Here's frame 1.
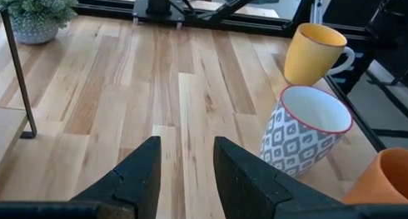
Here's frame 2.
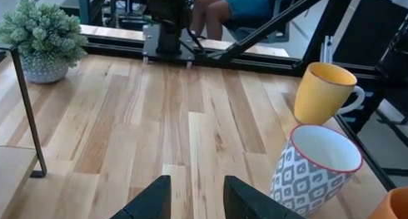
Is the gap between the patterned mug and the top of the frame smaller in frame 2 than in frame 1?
no
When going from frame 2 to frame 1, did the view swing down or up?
down
